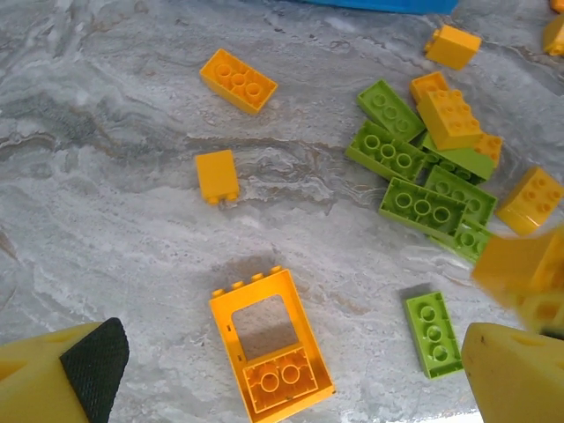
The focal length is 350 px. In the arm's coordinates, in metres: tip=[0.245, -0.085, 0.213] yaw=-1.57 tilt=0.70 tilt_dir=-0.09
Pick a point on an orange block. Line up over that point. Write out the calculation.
Orange block: at (531, 202)
Going straight down, the gripper lands at: (274, 314)
Gap right in the image: about 0.227 m
Gap up in the image: about 0.094 m
Image right, in the arm's axes = (cos(yaw), sin(yaw)) = (cos(-1.57), sin(-1.57)) = (0.001, -1.000)
Image up, in the arm's axes = (-sin(yaw), cos(yaw)) = (1.000, 0.001)
Move = gap right * image right + gap up * image up = 0.227 * (0.001, -1.000) + 0.094 * (1.000, 0.001) = (0.094, -0.227) m
Goal = tip + move = (0.245, -0.085) + (0.094, -0.227) = (0.339, -0.312) m
Distance to move = sqrt(0.094^2 + (-0.227)^2) = 0.246 m
Lined up to begin with (within 0.02 m)? 0.246 >= 0.02, so no
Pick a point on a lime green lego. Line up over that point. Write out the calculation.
Lime green lego: at (390, 158)
Going straight down, the gripper lands at: (274, 314)
Gap right in the image: about 0.099 m
Gap up in the image: about 0.131 m
Image right, in the arm's axes = (cos(yaw), sin(yaw)) = (cos(-1.57), sin(-1.57)) = (0.001, -1.000)
Image up, in the arm's axes = (-sin(yaw), cos(yaw)) = (1.000, 0.001)
Move = gap right * image right + gap up * image up = 0.099 * (0.001, -1.000) + 0.131 * (1.000, 0.001) = (0.131, -0.099) m
Goal = tip + move = (0.245, -0.085) + (0.131, -0.099) = (0.376, -0.184) m
Distance to move = sqrt(0.131^2 + (-0.099)^2) = 0.164 m
Lined up to begin with (within 0.02 m)? 0.164 >= 0.02, so no
